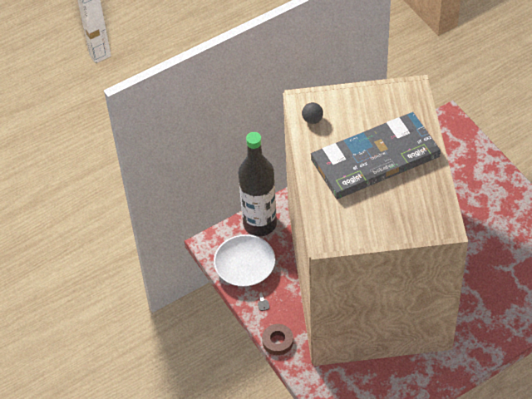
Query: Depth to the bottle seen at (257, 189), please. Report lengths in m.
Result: 2.83 m
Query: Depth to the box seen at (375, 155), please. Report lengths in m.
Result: 2.56 m
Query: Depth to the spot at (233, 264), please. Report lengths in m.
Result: 2.93 m
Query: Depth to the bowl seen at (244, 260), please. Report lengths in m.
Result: 2.93 m
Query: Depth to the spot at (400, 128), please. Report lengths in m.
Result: 2.60 m
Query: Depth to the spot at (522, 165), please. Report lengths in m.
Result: 3.91 m
